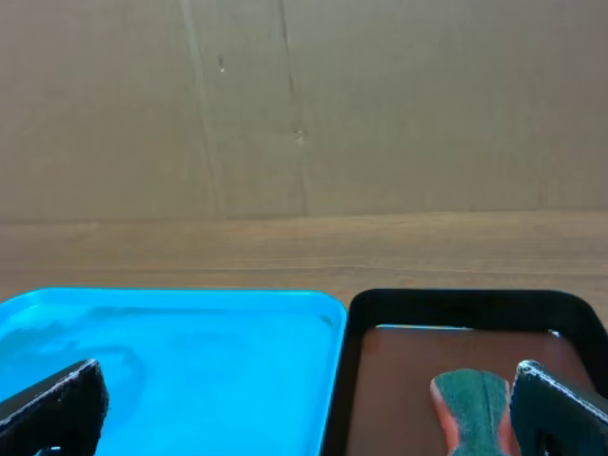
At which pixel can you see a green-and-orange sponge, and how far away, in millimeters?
(473, 407), 272 millimeters

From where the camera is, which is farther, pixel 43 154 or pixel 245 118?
pixel 43 154

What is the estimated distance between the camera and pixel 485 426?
261mm

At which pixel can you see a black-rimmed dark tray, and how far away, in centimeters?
(467, 305), 36.4 centimeters

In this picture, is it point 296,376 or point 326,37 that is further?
point 326,37

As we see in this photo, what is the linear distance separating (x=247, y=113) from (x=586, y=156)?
458 millimetres

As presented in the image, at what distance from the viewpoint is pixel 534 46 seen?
0.505 metres

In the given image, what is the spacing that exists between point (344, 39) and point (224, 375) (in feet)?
1.425

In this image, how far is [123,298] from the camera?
48.6cm

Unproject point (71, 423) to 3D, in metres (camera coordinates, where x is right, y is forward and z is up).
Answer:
(-0.045, 0.082, -0.038)

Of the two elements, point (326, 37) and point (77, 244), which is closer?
point (326, 37)

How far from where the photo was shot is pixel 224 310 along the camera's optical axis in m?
0.452

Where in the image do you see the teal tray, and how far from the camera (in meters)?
[194, 348], 0.401 meters

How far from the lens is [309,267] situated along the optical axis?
517mm

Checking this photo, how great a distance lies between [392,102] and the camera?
1.865ft

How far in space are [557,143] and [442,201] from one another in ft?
0.527

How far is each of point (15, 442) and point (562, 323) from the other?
1.254ft

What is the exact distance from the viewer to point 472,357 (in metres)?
0.339

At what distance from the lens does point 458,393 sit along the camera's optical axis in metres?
0.283

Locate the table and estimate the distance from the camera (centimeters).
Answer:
(285, 243), 58.2 centimeters

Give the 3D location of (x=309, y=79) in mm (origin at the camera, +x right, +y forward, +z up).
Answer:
(7, 581, 204)
